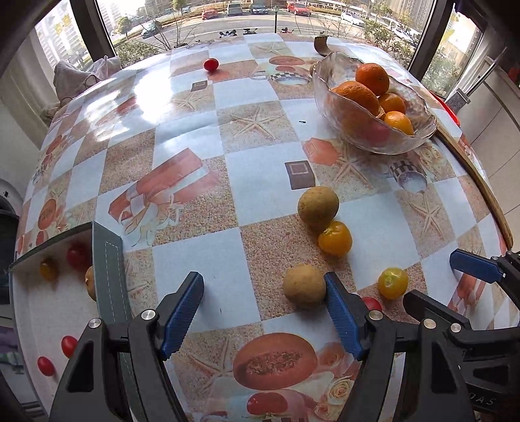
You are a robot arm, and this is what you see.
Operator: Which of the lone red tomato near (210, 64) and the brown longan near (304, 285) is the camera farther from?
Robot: lone red tomato
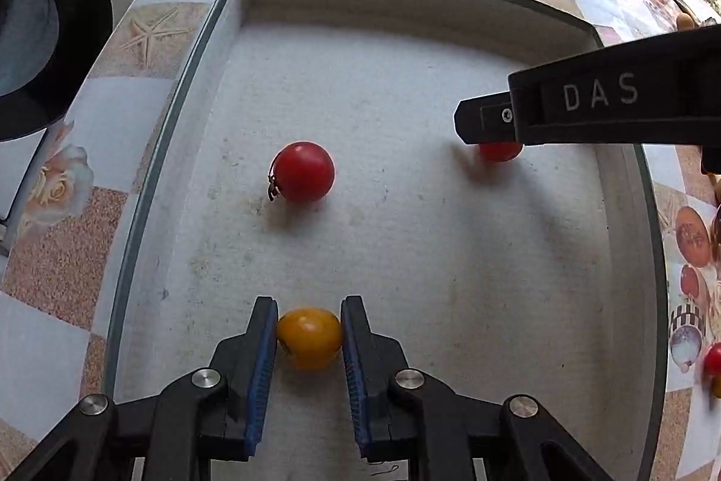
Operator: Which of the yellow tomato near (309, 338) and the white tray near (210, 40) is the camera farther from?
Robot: white tray
